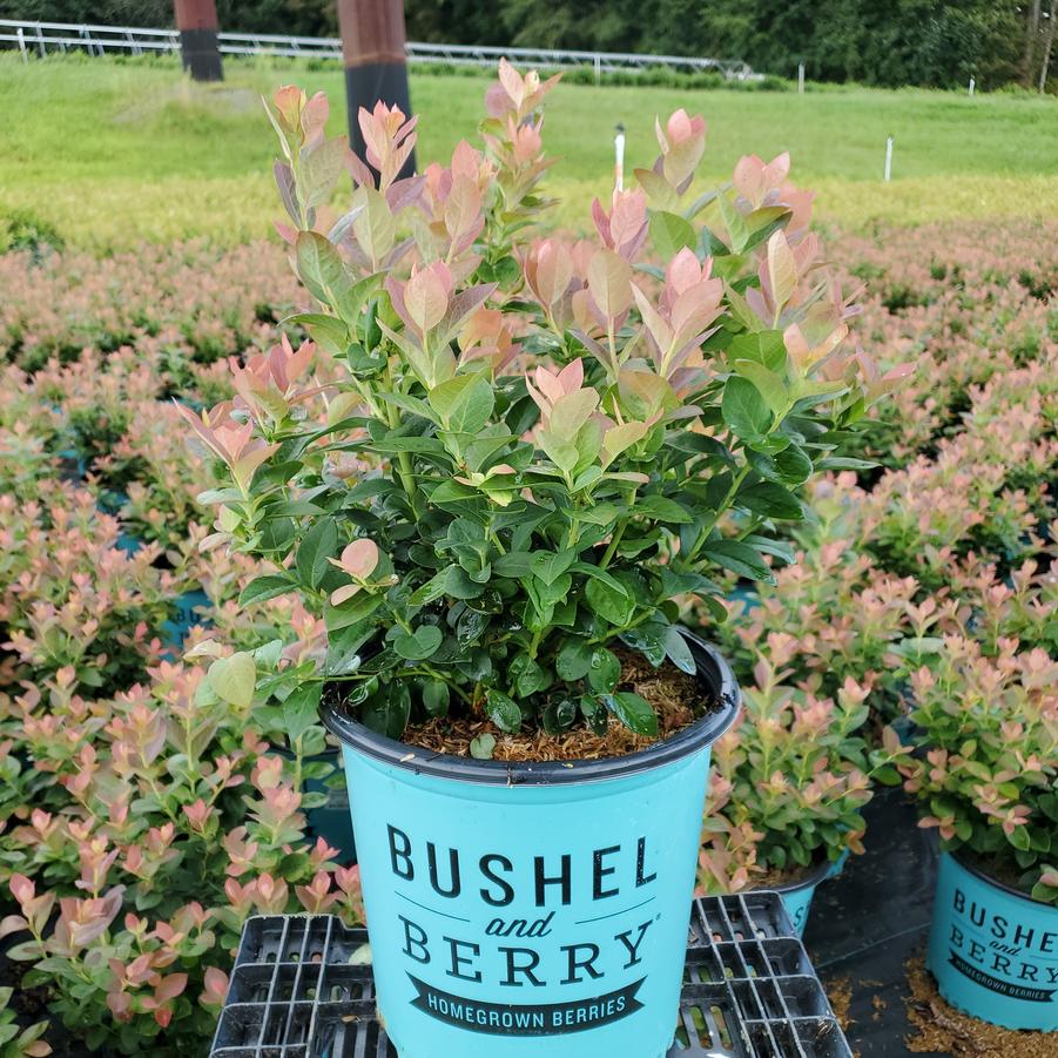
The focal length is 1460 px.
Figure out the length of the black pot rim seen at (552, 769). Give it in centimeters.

I'd say 27.6 cm.

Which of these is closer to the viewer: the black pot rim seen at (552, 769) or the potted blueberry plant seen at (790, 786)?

That's the black pot rim.

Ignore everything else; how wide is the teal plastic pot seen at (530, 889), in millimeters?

Approximately 250 mm.

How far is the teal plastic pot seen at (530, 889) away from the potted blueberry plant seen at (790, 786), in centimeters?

Roughly 73.4 cm.

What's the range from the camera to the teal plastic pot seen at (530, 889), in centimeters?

Approximately 103.2 cm.

